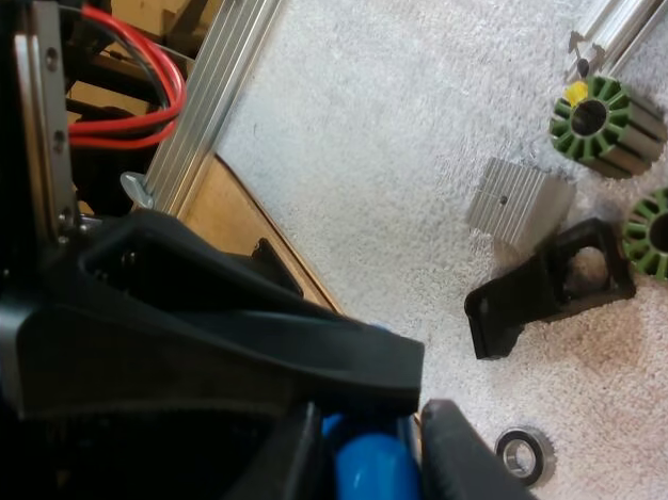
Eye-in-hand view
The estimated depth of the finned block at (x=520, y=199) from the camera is 33.6 cm.
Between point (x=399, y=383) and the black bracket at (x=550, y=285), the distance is 23.1 cm.
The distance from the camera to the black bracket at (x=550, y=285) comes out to 33.2 cm.
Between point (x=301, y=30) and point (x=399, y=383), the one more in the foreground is point (x=399, y=383).
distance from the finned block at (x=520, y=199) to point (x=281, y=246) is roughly 24.2 cm
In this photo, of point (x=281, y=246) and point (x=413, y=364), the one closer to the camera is point (x=413, y=364).
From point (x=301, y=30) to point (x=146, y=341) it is 48.4 cm.
